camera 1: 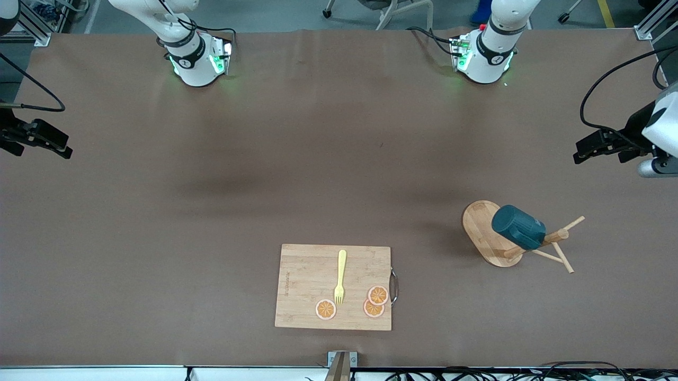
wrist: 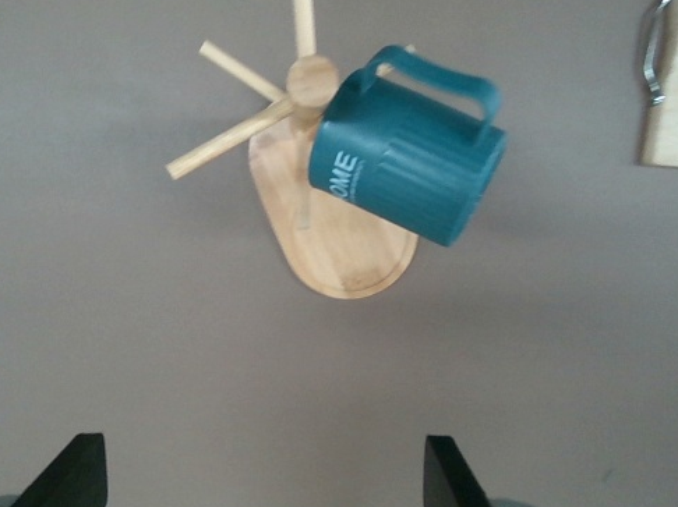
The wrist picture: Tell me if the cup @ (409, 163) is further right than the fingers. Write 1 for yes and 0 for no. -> 1
